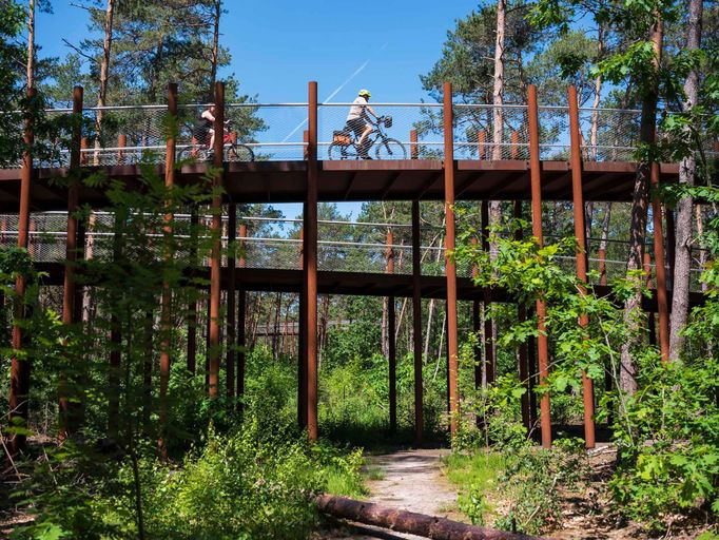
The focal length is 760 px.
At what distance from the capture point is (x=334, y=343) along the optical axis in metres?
35.6

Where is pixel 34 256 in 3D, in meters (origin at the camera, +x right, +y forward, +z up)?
(-7.23, 16.78, 0.29)

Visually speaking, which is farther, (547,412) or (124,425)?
(547,412)

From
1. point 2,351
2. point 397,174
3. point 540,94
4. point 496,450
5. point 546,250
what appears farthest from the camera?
point 540,94

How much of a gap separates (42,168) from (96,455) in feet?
37.0

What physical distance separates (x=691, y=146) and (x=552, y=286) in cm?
512

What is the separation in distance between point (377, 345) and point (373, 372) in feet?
27.7

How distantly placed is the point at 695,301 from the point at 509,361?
27.3 feet

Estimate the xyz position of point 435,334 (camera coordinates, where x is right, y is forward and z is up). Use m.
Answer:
(4.07, 40.22, -3.45)

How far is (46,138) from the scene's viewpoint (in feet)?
51.2

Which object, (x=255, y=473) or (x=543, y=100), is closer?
(x=255, y=473)

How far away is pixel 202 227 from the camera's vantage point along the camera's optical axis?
5496mm

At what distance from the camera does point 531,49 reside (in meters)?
31.2

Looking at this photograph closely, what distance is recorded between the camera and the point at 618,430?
7594 mm

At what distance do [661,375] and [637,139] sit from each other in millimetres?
8654

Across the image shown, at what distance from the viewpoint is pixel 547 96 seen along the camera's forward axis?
35.3 meters

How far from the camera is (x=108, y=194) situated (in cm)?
513

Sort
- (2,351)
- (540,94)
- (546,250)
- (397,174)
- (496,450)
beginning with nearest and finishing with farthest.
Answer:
(2,351) < (546,250) < (496,450) < (397,174) < (540,94)

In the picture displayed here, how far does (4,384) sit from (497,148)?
1246 centimetres

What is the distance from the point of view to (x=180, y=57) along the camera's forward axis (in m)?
29.0

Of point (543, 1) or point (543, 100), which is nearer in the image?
point (543, 1)

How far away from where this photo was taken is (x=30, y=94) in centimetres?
1328

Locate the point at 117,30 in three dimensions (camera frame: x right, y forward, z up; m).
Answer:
(-10.66, 33.28, 10.57)
